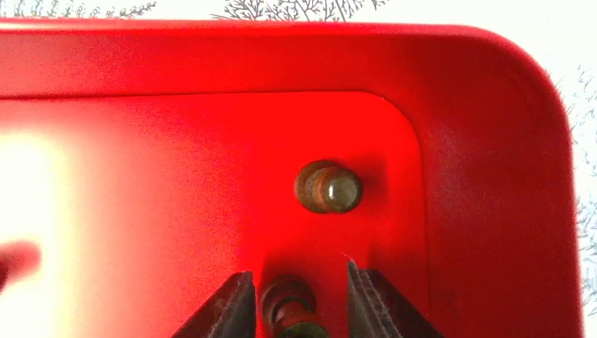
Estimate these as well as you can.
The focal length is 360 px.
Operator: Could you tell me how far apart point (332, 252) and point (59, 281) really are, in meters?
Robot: About 0.078 m, straight-line.
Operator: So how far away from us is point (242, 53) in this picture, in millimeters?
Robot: 64 mm, roughly.
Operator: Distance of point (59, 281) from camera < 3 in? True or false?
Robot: false
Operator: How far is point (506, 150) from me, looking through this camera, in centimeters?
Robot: About 7.6 cm.
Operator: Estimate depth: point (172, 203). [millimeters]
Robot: Roughly 104 mm.
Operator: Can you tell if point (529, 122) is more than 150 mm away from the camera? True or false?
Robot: false
